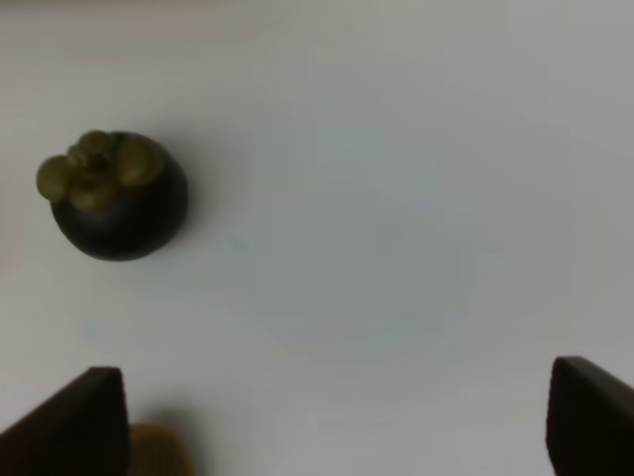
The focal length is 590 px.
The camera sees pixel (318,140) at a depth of 0.322 meters.
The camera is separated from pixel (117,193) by 0.258 meters.
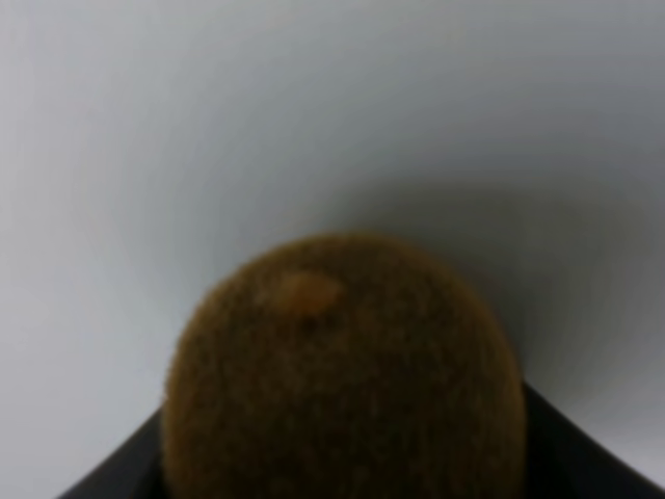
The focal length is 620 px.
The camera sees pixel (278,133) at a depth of 0.101 meters.
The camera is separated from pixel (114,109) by 0.103 meters.
